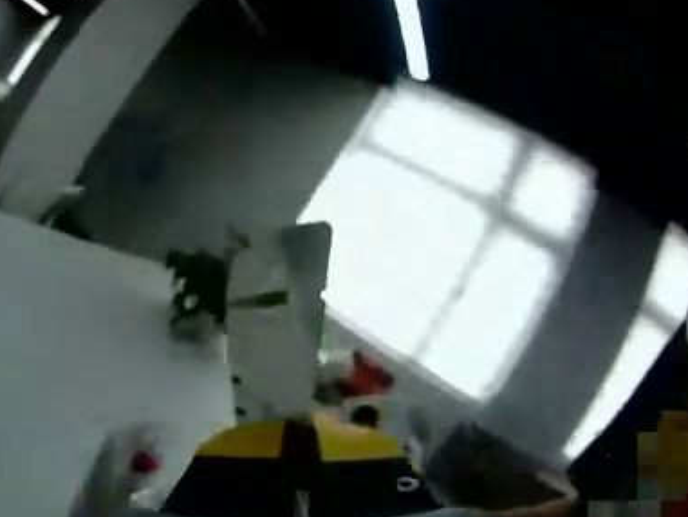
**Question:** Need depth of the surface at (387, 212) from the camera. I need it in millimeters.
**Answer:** The distance from the camera to the surface at (387, 212) is 2621 mm.

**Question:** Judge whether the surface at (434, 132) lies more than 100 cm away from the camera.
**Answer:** yes

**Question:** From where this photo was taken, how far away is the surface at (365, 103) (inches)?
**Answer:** The surface at (365, 103) appears at a camera distance of 111.1 in.

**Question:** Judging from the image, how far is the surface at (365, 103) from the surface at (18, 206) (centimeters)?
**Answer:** Between the surface at (365, 103) and the surface at (18, 206), the distance is 249.0 cm.

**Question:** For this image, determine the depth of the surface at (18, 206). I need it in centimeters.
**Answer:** The depth of the surface at (18, 206) is 94.9 cm.

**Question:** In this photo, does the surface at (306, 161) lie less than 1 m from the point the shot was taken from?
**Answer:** no

